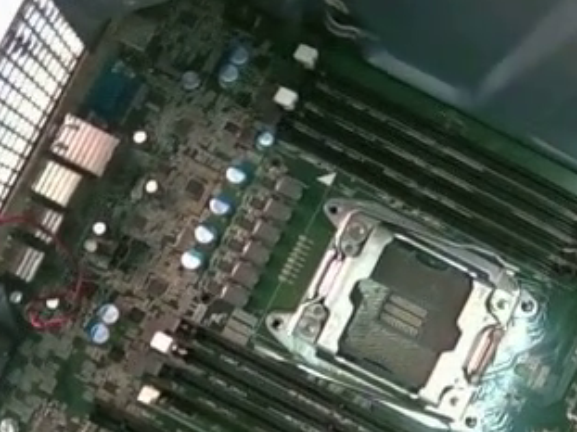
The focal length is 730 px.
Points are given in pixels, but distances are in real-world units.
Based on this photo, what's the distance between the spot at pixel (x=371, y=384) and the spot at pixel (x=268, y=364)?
Estimated: 4.7 cm.
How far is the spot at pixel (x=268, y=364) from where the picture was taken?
It's roughly 31.1 cm from the lens.
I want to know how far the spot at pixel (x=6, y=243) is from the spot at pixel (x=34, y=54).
About 9.1 cm.
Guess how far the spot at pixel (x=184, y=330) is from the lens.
Somewhere near 30.5 cm.
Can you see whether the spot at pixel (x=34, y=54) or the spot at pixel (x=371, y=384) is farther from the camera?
The spot at pixel (x=371, y=384) is further.
